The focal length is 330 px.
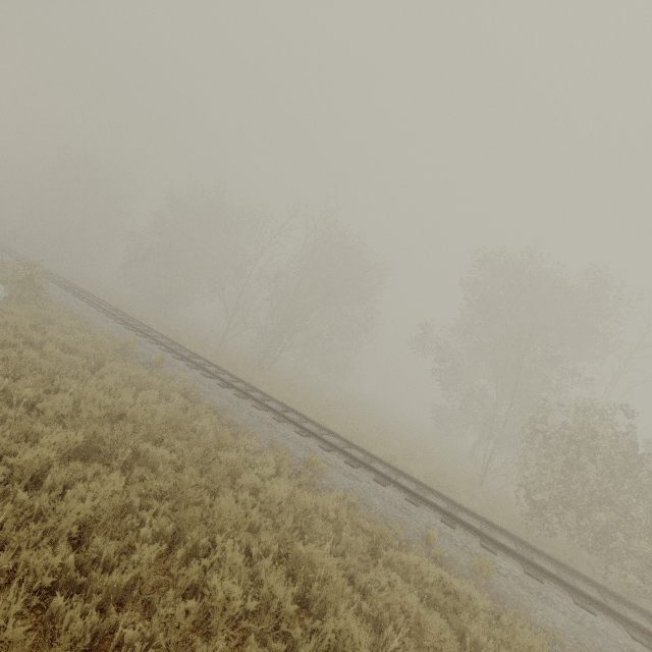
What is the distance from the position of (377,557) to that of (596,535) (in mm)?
9478

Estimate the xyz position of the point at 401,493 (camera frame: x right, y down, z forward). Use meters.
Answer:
(2.19, 4.84, 9.41)

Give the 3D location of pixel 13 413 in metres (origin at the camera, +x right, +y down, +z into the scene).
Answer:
(-5.55, 1.55, 5.80)

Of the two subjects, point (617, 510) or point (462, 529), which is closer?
point (462, 529)

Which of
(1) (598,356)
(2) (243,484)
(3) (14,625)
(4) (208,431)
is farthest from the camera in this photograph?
(1) (598,356)

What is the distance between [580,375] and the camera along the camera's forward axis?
1955 cm

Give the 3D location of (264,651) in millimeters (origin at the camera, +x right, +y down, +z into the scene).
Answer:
(-688, 3633, 3639)

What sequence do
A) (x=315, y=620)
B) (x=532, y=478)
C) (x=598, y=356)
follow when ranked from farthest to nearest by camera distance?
(x=598, y=356) > (x=532, y=478) > (x=315, y=620)

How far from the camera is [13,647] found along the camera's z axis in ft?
8.77

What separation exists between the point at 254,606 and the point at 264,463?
4540 millimetres

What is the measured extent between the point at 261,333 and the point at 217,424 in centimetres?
1759

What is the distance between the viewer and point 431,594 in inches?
240

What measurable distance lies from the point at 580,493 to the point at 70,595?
1465 cm

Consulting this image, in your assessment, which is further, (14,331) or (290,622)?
(14,331)

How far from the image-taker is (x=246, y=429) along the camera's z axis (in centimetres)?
994

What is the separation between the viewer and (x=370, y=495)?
8.65 metres

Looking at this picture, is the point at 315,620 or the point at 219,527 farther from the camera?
the point at 219,527

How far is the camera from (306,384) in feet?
87.6

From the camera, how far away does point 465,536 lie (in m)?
8.25

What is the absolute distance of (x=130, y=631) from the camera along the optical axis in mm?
3205

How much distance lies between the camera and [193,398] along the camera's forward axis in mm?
10500

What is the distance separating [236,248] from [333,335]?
55.6 feet
